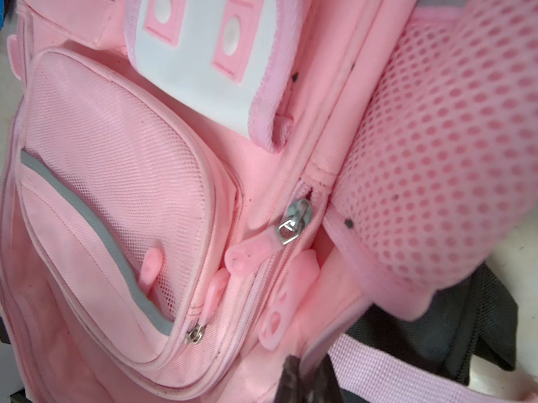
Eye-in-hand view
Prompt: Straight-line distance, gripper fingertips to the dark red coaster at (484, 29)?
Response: Not in the image

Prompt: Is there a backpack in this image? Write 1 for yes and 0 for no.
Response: 1

